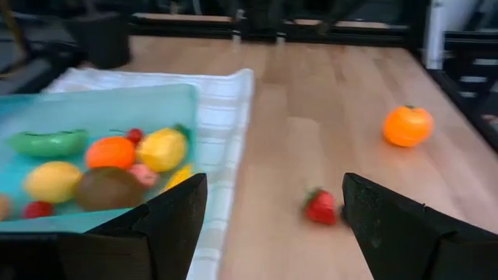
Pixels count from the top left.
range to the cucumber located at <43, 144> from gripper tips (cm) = 32.2
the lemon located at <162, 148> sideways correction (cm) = 10.8 to the left
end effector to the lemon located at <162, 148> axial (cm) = 15.9
